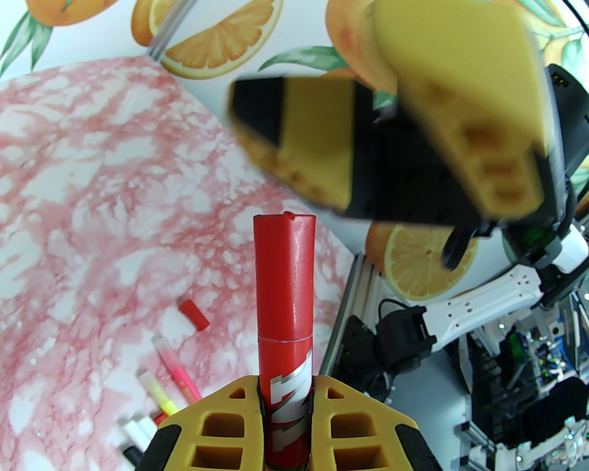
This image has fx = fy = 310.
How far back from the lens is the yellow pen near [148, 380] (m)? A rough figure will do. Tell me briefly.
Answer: The camera sees the yellow pen near [148, 380] at a depth of 0.26m.
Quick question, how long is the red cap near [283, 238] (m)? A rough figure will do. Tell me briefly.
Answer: Measured along its longest side, the red cap near [283, 238] is about 0.03m.
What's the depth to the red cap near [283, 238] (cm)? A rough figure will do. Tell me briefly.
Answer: The red cap near [283, 238] appears at a camera distance of 7cm.
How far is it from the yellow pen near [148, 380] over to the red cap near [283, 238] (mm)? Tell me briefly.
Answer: The distance from the yellow pen near [148, 380] to the red cap near [283, 238] is 265mm.
